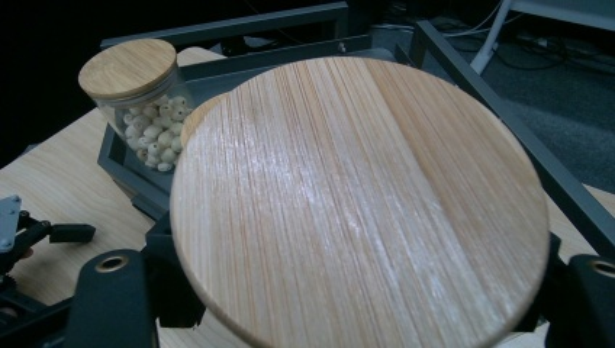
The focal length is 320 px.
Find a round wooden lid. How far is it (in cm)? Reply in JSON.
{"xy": [129, 68], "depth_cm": 21.2}
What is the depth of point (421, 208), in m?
0.069
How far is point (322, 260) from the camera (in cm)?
6.1
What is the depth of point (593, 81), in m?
1.492
